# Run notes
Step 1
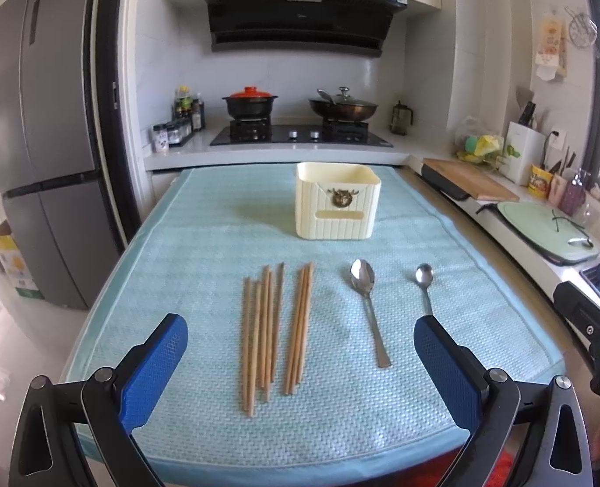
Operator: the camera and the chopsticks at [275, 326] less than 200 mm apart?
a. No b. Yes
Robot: a
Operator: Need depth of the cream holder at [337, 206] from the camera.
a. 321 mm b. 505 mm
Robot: b
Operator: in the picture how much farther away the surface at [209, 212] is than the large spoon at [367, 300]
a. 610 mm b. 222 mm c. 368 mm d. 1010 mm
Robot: b
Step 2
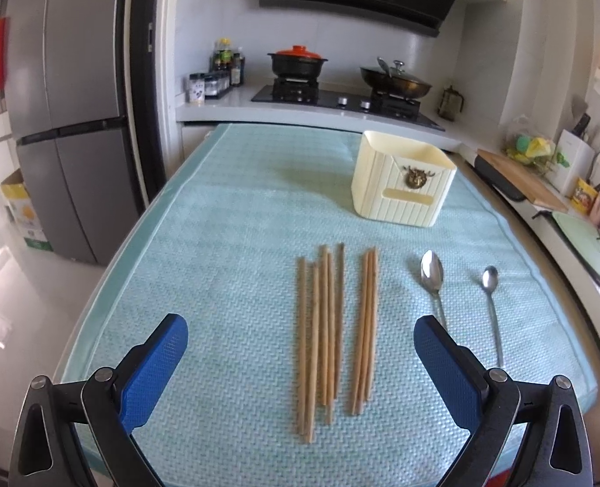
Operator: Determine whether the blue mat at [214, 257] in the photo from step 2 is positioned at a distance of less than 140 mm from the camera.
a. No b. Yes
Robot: a
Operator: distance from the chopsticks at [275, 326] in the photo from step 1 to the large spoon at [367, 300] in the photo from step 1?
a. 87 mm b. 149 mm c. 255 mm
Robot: b
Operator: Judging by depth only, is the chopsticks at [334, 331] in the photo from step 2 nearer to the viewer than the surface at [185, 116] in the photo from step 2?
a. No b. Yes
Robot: b
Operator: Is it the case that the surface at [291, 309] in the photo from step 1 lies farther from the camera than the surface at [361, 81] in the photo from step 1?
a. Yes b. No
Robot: b
